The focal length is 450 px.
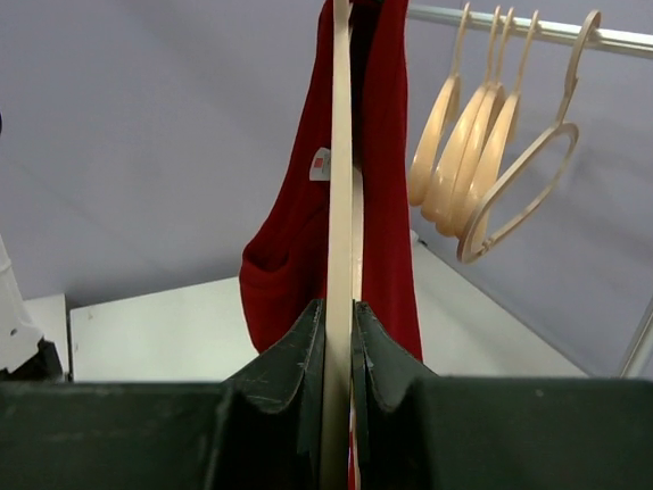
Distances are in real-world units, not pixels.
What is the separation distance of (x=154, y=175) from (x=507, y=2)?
662 mm

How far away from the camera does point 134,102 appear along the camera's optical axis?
0.65 meters

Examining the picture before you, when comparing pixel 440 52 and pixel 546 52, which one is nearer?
pixel 546 52

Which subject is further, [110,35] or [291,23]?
[291,23]

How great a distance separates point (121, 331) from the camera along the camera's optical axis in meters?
0.69

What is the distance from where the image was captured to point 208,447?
0.03 meters

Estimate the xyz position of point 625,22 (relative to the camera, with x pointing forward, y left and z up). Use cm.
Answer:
(59.9, -40.9, 30.6)

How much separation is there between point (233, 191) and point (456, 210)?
0.47 metres

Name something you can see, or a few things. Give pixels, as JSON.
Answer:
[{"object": "hanger", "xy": [339, 204]}, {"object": "shirt", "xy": [375, 204]}]

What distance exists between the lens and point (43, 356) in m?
0.45

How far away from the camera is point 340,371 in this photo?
108 mm

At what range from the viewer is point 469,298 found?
0.85m

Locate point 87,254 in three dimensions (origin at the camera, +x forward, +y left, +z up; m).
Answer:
(0.726, 0.385, -0.015)

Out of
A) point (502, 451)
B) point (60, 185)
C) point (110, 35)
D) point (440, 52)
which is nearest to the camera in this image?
point (502, 451)

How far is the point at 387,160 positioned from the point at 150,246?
0.66 metres

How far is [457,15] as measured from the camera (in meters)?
0.57

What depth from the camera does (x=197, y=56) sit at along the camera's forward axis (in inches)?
25.98

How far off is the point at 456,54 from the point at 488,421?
637 millimetres
